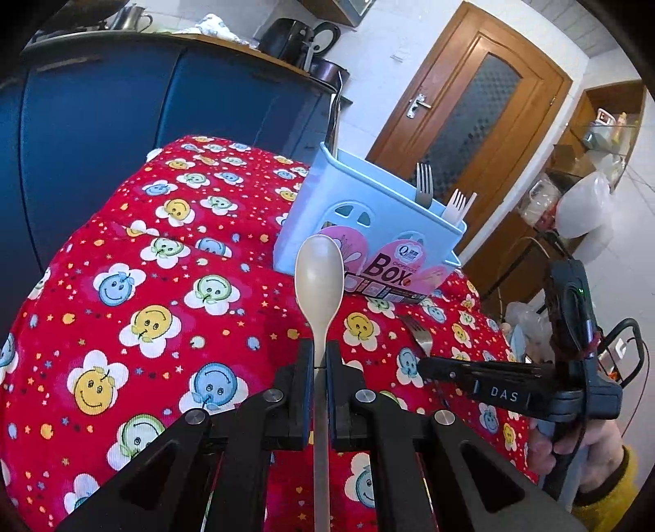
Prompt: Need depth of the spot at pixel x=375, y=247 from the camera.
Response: It's 20.9 centimetres away.

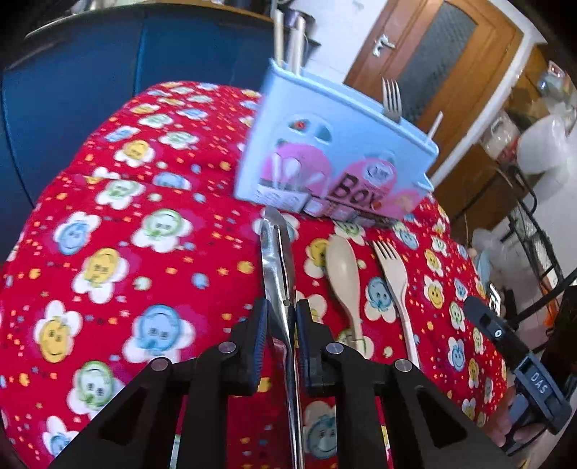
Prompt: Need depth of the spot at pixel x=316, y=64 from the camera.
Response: It's 111.0 centimetres away.

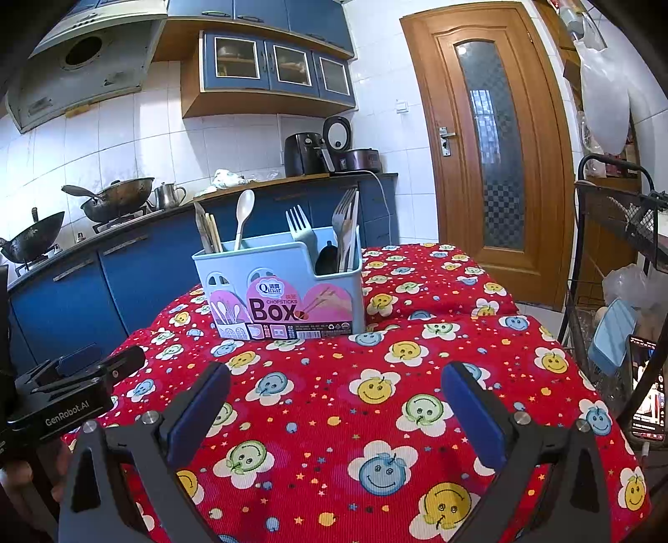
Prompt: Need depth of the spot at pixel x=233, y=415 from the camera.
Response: It's 17.4 centimetres away.

